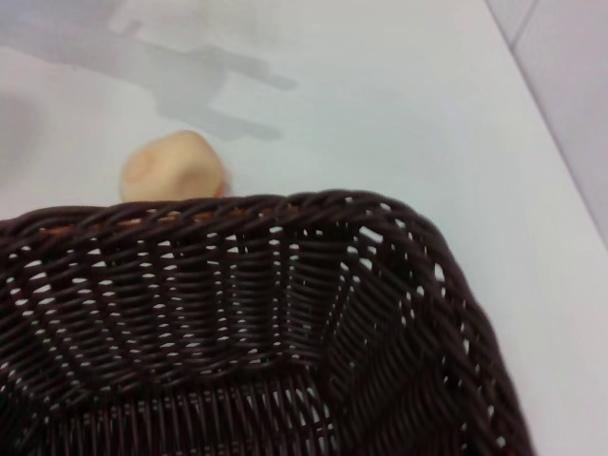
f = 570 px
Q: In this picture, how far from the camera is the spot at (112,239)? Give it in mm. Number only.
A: 200
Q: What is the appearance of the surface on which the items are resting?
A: A smooth, white surface
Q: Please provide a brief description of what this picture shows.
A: The picture shows a dark brown woven basket in the foreground, with a rounded, pale beige object just behind its rim on a white surface.
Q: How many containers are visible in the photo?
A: One
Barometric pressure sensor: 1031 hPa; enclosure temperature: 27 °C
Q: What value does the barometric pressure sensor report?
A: 1031 hPa
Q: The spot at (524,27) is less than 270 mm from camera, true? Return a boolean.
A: false
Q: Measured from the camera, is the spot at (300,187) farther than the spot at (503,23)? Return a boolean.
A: false
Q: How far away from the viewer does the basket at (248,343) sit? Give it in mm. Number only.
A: 269
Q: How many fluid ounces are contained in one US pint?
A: 16 fluid ounces
